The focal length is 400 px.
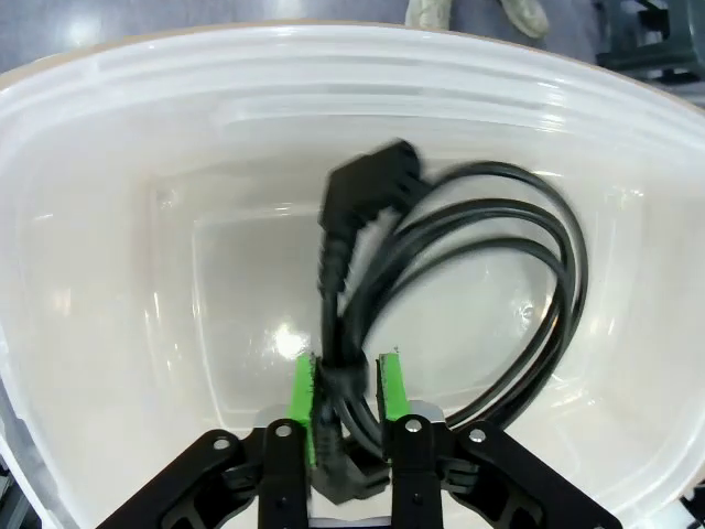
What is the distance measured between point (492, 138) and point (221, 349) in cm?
16.8

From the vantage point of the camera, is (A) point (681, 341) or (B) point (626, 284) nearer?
(A) point (681, 341)

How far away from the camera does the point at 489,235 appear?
0.19 meters

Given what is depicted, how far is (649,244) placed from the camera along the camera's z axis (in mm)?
205

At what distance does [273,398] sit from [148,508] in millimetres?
134

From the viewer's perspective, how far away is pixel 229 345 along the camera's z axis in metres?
0.19

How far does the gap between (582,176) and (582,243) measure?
0.04 metres

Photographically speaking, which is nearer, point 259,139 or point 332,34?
point 332,34

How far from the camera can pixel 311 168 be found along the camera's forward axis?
169 millimetres

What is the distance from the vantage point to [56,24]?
75.0cm

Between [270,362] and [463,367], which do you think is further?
[463,367]

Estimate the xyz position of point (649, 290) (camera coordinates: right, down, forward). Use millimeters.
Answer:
(193, 13, 208)

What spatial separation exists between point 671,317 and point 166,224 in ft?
0.94

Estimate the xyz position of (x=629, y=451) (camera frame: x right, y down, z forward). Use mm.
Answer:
(183, 119, 197)

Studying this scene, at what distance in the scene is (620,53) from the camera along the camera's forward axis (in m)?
1.00

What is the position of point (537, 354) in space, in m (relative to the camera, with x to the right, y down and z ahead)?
(0.109, 0.049, 0.215)

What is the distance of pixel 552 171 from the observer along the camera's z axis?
0.19 metres

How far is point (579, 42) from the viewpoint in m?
1.04

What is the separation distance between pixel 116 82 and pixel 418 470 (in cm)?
10.6

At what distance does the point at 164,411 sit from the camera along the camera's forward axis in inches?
7.07

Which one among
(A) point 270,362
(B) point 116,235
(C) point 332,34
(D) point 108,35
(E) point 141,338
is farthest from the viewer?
(D) point 108,35

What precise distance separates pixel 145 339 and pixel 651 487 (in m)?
0.30

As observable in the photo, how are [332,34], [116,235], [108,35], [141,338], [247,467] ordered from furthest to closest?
1. [108,35]
2. [141,338]
3. [116,235]
4. [247,467]
5. [332,34]
